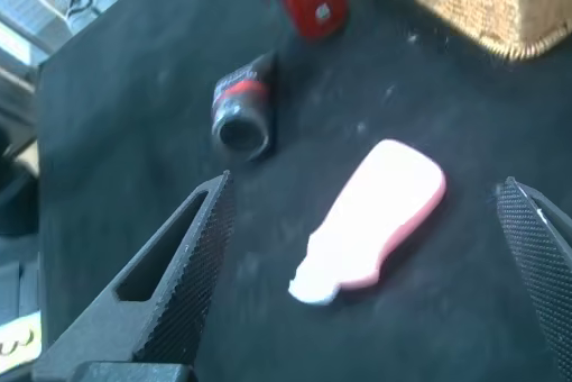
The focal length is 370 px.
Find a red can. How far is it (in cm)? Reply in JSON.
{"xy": [321, 24], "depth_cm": 34.1}
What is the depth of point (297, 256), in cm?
26.5
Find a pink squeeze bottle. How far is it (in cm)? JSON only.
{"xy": [393, 191], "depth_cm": 23.1}
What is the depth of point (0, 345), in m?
0.383
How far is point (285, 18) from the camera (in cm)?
39.1
